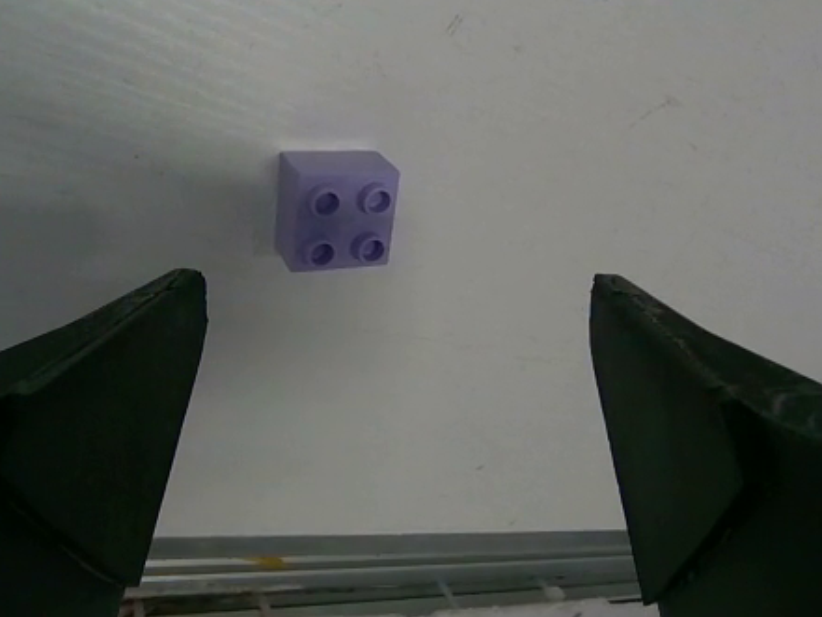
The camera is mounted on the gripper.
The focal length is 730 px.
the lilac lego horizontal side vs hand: left
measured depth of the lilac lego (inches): 8
